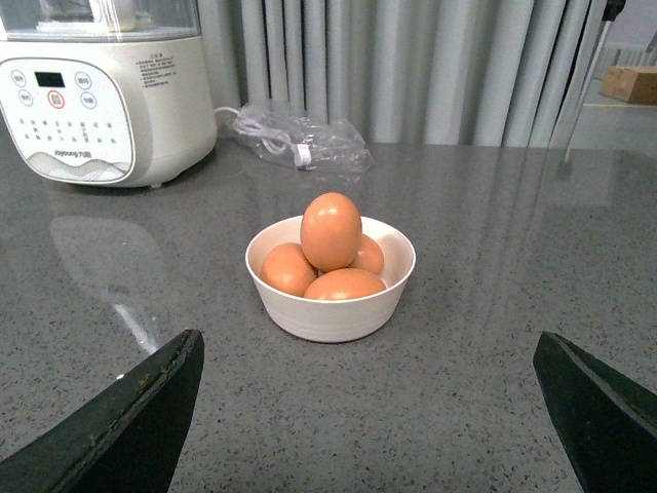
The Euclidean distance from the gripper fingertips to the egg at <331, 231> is 6.7 inches.
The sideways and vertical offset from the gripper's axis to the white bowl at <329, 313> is 0.3 inches to the left and 3.4 inches down.
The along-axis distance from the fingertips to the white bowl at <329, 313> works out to 4.7 inches.
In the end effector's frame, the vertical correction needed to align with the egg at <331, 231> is 2.1 inches down.
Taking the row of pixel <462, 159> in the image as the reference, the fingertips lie below it.
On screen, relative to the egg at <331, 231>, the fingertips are lower.
